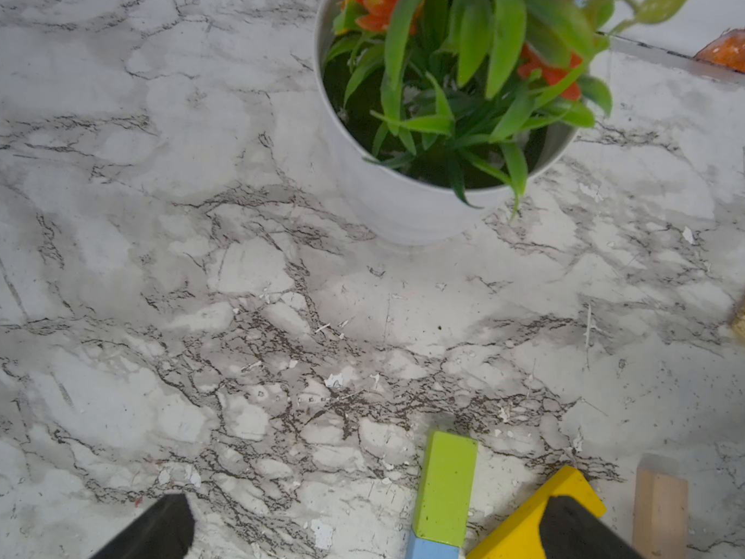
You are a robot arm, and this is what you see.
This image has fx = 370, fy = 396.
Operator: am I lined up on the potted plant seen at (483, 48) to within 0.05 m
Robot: Nope
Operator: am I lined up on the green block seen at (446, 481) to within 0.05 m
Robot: Nope
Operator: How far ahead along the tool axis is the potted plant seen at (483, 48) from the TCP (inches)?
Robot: 1.8 in
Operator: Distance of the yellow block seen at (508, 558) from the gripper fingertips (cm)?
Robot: 18.5 cm
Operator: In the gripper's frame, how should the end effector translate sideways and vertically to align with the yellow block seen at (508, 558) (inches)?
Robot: 3.5 in to the right, 5.7 in down
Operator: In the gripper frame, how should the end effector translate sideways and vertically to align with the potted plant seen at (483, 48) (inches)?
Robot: 1.2 in to the right, 3.9 in up
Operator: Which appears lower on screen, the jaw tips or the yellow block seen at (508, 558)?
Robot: The yellow block seen at (508, 558)
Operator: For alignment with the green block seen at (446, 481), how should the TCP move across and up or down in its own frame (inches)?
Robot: 2.1 in to the right, 4.3 in down
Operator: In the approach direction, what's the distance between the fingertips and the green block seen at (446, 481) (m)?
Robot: 0.096 m
